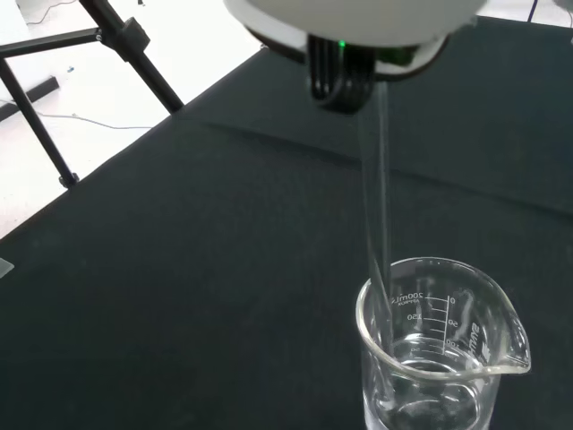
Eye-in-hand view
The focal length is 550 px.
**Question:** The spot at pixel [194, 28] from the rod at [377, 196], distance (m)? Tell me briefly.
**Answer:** Around 2.509 meters.

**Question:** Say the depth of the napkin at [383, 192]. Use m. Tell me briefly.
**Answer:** The camera can't see the napkin from here.

